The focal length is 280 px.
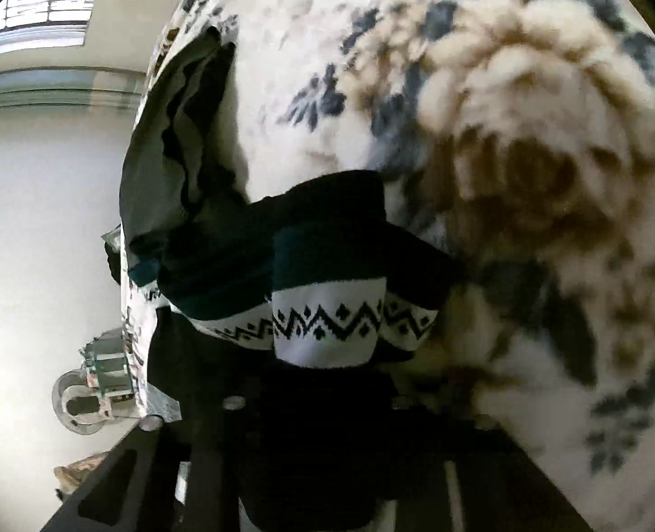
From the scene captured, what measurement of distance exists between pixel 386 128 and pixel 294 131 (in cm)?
6.7

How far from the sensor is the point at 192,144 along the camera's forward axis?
0.627 feet

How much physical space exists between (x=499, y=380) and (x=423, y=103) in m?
0.113

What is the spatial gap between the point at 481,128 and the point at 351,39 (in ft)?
0.329

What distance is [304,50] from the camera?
0.151 m

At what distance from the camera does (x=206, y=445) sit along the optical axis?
0.192 feet

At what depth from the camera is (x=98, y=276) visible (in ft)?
4.310

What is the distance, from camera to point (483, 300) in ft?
0.287

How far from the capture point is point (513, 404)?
74 mm

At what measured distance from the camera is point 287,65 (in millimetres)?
162

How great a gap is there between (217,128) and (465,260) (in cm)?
24.1

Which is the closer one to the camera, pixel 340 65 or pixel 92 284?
pixel 340 65

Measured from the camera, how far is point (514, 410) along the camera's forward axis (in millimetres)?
73

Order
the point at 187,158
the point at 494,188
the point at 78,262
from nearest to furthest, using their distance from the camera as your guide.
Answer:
the point at 494,188, the point at 187,158, the point at 78,262

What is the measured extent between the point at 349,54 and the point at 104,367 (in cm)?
163.2

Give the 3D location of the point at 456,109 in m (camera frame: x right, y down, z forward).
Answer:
(0.051, -0.062, 0.090)

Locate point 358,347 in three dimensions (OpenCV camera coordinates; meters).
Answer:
(0.009, 0.023, 0.075)

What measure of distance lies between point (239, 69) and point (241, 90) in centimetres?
3.7

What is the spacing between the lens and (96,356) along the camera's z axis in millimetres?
1032

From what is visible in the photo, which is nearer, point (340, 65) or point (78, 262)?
point (340, 65)

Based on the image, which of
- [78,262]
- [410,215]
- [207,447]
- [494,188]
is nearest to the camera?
[207,447]

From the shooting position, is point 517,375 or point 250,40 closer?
point 517,375

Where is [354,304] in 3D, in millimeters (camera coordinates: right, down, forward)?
(7, 10, 72)
